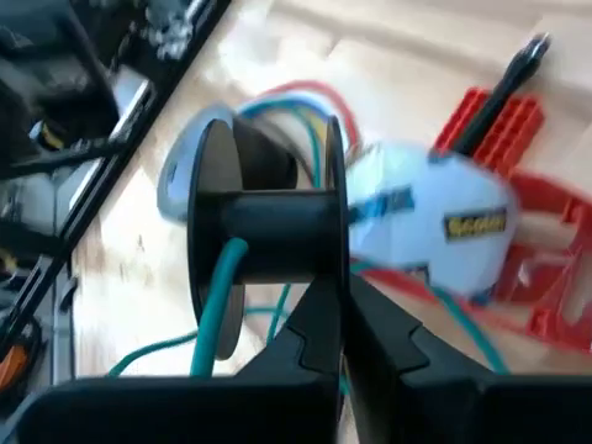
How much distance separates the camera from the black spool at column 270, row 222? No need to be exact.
4 in
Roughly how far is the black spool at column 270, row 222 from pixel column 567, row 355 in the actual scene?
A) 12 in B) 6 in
B
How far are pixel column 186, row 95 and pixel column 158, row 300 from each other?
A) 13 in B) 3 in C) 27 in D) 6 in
A
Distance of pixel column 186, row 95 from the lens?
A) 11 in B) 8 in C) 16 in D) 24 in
D
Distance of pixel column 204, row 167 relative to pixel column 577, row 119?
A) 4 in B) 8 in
B
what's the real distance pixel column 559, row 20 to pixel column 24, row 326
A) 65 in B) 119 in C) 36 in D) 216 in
C
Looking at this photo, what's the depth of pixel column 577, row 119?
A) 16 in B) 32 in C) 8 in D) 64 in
C
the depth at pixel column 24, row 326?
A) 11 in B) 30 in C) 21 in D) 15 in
B
